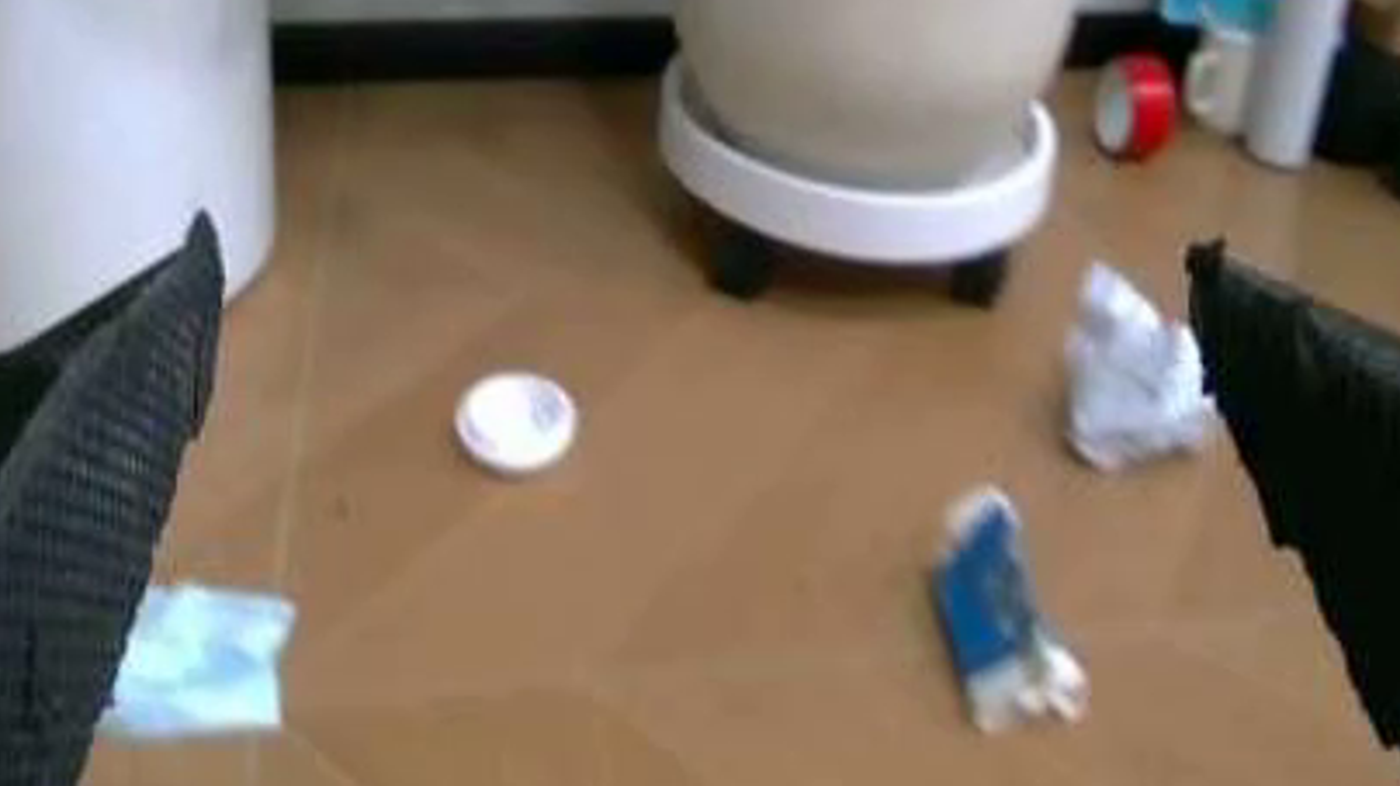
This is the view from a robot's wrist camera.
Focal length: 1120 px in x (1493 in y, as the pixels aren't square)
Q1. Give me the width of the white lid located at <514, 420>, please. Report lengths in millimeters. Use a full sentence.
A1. The real-world width of the white lid located at <514, 420> is close to 102 mm.

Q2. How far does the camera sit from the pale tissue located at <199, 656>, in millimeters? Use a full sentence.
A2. In camera coordinates, the pale tissue located at <199, 656> has a depth of 748 mm.

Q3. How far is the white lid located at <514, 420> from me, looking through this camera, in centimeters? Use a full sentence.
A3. In camera coordinates, the white lid located at <514, 420> has a depth of 92.2 cm.

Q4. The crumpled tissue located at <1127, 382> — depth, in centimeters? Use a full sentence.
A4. From the lens, the crumpled tissue located at <1127, 382> is about 90.6 cm away.

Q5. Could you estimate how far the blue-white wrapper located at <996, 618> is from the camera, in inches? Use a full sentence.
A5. In this image, the depth of the blue-white wrapper located at <996, 618> is roughly 29.3 in.

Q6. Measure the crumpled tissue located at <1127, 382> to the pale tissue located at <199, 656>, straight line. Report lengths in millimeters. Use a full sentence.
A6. The Euclidean distance from the crumpled tissue located at <1127, 382> to the pale tissue located at <199, 656> measures 729 mm.

